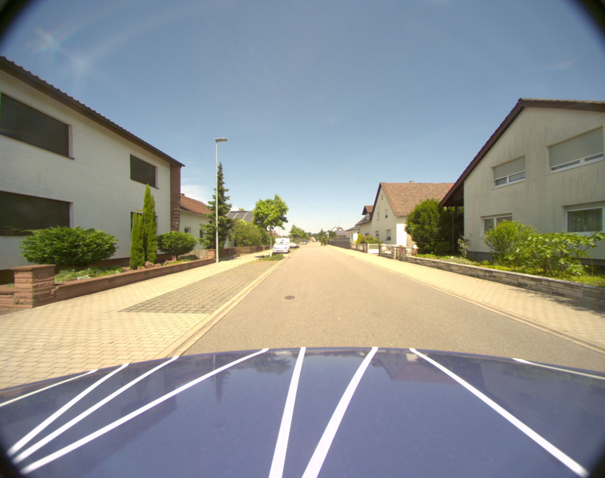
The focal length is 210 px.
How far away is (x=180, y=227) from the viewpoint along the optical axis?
15.0m

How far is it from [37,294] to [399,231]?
2610 cm

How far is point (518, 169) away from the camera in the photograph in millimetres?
11068

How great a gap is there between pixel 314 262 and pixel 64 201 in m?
11.9

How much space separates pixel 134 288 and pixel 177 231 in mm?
7722

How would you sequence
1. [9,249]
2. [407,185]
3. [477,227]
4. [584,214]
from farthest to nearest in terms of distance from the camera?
[407,185]
[477,227]
[584,214]
[9,249]

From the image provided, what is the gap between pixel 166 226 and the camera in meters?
13.5

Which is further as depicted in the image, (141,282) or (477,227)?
(477,227)

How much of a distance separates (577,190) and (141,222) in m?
18.6

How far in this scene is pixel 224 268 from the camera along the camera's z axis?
11986 millimetres

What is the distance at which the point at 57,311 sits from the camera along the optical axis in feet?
16.1

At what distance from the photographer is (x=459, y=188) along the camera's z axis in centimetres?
1489

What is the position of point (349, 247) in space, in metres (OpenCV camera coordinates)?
(7.23, 0.93, 33.12)

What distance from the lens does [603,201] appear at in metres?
7.86

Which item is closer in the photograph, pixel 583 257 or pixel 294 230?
pixel 583 257

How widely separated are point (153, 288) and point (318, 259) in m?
10.9

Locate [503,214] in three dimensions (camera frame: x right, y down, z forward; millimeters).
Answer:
(11142, -1497, 11874)

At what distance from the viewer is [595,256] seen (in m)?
8.07

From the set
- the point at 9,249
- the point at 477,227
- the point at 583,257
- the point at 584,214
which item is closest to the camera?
the point at 9,249

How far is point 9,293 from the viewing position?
544cm

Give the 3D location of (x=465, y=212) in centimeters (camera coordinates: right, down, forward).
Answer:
(1091, -197, 1430)

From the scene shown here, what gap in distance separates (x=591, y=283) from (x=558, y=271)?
73 centimetres

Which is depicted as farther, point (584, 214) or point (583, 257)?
point (584, 214)
